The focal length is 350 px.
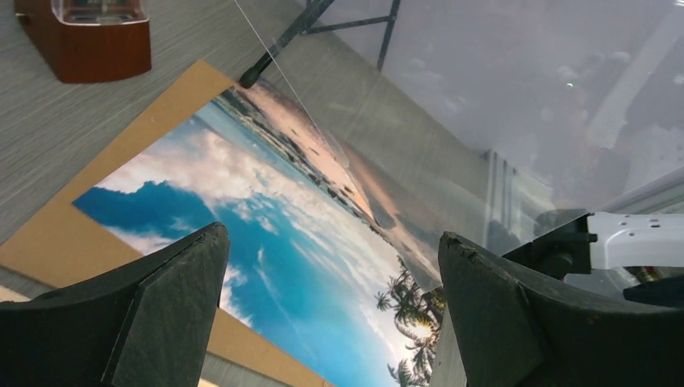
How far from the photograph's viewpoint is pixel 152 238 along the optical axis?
1.032 feet

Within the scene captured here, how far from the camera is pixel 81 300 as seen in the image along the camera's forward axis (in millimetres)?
69

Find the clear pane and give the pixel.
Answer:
(500, 97)

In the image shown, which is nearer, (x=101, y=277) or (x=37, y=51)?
(x=101, y=277)

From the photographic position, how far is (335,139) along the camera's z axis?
51.4 cm

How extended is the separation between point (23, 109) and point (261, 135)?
0.23 metres

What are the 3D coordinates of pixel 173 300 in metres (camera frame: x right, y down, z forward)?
(-0.048, 0.030, 0.098)

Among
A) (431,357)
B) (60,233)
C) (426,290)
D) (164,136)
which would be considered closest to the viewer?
(60,233)

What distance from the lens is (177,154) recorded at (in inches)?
14.46

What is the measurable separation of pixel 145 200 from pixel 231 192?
0.08 m

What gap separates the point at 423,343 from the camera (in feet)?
1.36

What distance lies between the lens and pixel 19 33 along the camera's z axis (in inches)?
13.66

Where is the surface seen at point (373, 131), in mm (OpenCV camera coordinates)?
(51, -104, 580)

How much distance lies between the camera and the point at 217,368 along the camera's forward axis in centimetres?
29.5

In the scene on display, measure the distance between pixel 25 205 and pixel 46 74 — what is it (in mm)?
146

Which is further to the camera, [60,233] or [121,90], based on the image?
[121,90]

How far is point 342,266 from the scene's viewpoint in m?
0.41

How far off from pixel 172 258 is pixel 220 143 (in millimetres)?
322
